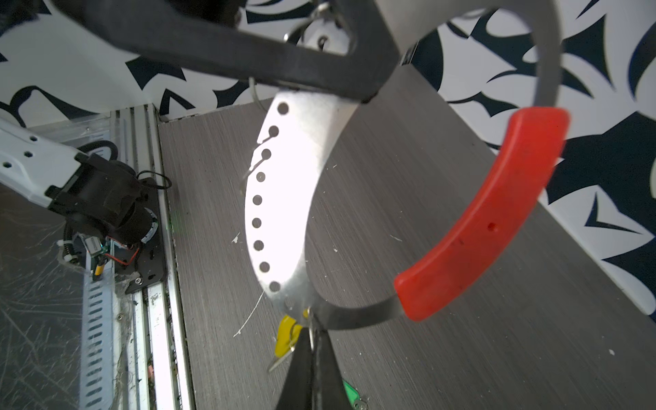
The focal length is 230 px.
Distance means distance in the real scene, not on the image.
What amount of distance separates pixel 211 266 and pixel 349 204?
270 millimetres

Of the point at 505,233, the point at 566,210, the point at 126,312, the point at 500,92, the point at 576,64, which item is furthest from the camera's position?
the point at 500,92

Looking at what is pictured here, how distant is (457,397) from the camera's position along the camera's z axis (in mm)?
322

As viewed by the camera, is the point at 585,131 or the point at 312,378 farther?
the point at 585,131

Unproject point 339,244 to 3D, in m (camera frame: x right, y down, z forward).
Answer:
(0.049, 0.064, 0.416)

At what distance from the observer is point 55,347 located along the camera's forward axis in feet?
1.042

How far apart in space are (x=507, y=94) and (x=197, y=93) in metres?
0.732

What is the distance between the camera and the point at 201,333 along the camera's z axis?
34.0 cm

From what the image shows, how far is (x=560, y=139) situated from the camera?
0.075 meters

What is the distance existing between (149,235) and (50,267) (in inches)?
6.07

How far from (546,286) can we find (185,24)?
1.934 feet

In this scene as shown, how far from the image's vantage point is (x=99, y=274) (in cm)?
34.3

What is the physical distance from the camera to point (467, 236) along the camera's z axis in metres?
0.082

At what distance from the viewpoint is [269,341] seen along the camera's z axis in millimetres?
340

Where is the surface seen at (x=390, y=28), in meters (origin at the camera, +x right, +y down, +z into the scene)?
(0.024, -0.052, 0.071)

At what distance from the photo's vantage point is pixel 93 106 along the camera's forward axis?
20.19 inches

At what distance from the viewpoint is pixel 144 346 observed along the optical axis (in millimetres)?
327

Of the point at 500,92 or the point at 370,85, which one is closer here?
the point at 370,85

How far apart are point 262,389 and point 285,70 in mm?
370

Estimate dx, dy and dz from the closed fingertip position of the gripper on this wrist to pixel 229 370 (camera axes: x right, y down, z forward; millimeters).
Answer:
(-115, 163, 227)

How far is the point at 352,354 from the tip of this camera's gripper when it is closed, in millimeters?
294

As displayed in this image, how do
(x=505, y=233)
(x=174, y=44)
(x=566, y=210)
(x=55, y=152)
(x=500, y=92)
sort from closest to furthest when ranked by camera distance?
1. (x=174, y=44)
2. (x=505, y=233)
3. (x=55, y=152)
4. (x=566, y=210)
5. (x=500, y=92)

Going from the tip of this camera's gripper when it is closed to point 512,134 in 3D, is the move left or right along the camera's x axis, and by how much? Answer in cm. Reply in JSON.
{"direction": "right", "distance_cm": 6.8}

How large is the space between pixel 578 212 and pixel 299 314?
651 mm

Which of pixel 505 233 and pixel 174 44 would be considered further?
pixel 505 233

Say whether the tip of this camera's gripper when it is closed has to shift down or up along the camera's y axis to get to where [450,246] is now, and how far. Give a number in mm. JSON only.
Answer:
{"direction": "up", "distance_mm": 37}

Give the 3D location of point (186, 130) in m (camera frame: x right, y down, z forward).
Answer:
(-0.286, -0.163, 0.522)
